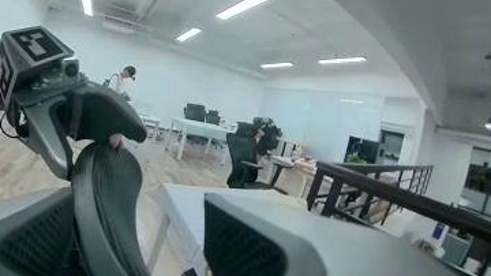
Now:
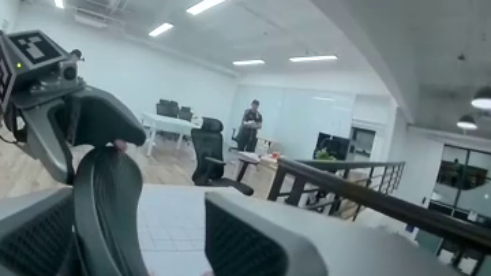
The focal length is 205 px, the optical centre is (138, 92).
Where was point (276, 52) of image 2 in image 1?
[304, 55]
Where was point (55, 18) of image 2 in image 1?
[83, 25]
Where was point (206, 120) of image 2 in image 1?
[241, 125]
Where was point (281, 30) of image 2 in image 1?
[309, 32]
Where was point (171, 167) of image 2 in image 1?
[201, 170]
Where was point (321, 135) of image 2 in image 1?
[351, 139]
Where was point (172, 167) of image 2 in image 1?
[202, 170]
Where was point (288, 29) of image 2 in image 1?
[316, 31]
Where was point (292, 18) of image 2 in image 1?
[320, 20]
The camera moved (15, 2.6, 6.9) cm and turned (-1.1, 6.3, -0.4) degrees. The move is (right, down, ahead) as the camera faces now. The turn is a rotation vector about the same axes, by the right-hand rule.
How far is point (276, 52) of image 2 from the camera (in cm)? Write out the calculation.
In image 1: (304, 55)
Lens distortion: too large to triangulate
Depth by eye ≈ 502.1 cm
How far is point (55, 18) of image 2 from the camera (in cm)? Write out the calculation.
In image 1: (83, 25)
Lens distortion: too large to triangulate
Depth by eye ≈ 498.0 cm
